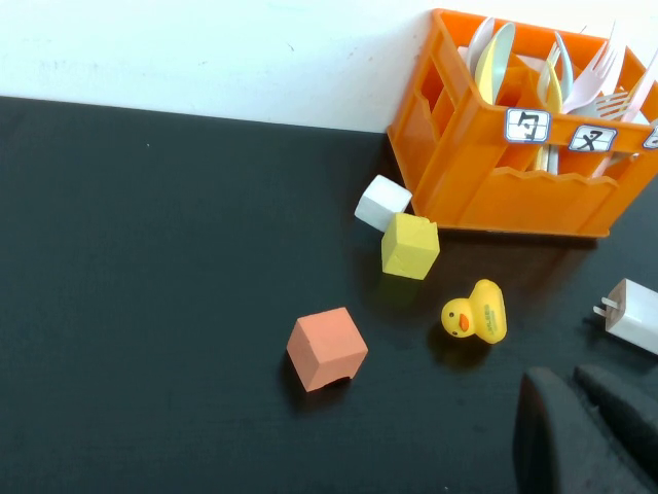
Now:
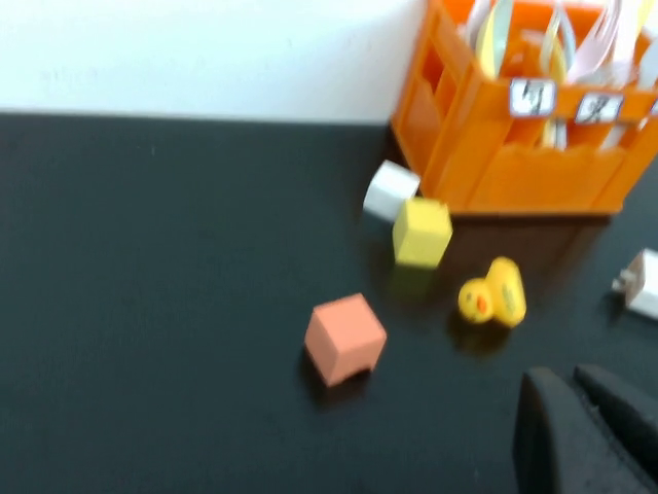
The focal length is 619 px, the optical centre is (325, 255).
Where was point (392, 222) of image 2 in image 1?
[381, 234]
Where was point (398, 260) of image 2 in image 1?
[385, 271]
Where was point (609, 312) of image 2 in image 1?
[588, 336]
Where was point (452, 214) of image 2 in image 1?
[442, 230]
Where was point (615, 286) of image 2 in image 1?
[596, 312]
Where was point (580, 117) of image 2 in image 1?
[573, 146]
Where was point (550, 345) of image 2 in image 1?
[527, 366]
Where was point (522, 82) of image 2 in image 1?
[518, 111]
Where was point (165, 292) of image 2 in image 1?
[152, 290]
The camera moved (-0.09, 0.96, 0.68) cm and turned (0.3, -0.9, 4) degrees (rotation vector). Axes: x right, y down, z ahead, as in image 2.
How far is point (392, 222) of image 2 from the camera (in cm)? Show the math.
In image 1: (381, 234)
Lens distortion: small
With the camera's turn undone = (381, 234) rotated by (-0.3, 0.9, -4) degrees = (389, 233)
Disparity in y = 233 - 222 = 11 px
Pixels from centre = 233 - 255 = -22 px
Depth = (focal length * move down - pixels from centre * move ahead) / disparity = (619 * 0.96 - (-22) * 0.68) / 11 = (594.24 - (-14.96)) / 11 = 609.2 / 11 = 55.4 cm
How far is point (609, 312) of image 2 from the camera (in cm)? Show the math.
In image 1: (588, 336)
Lens distortion: small
With the camera's turn undone = (588, 336) rotated by (-0.3, 0.9, -4) degrees = (605, 321)
Disparity in y = 321 - 312 = 9 px, too small to triangulate
Depth ≈ 53.6 cm
